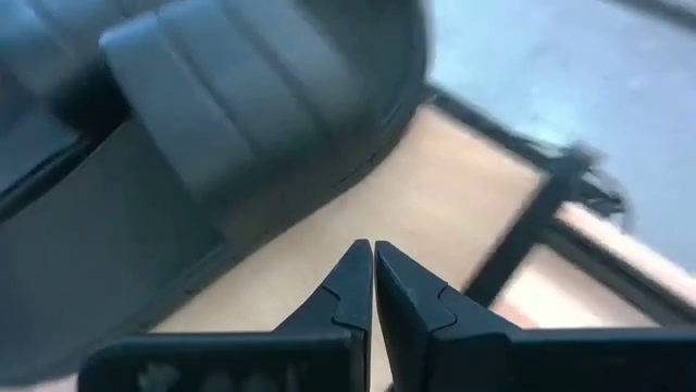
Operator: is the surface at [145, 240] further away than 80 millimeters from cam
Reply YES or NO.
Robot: YES
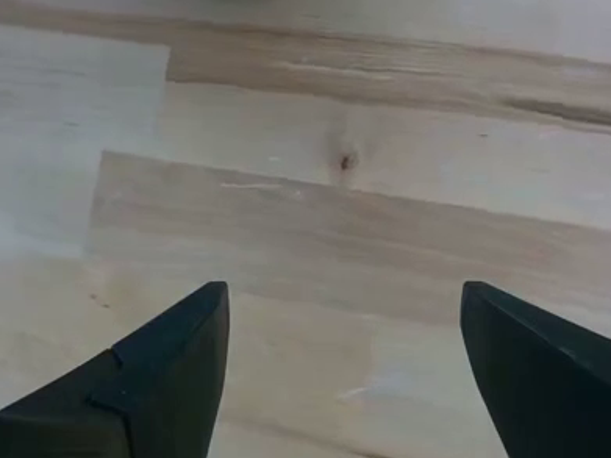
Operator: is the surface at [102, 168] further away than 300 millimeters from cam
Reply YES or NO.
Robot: NO
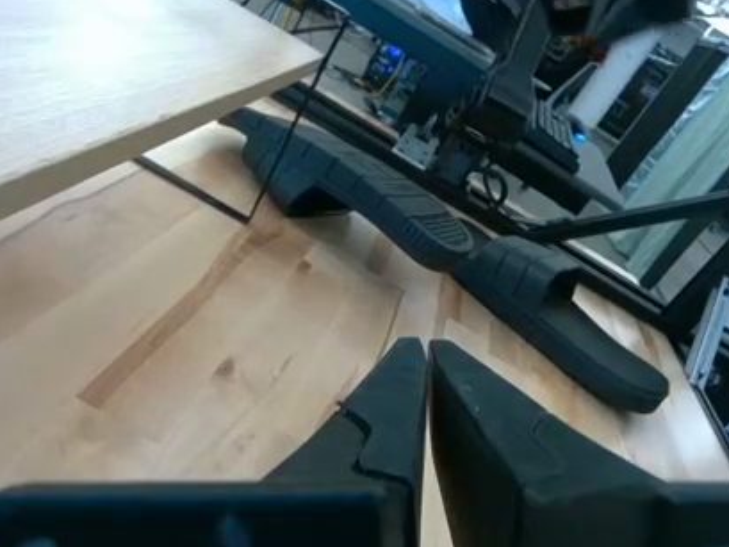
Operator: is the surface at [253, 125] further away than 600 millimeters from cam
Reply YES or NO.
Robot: NO
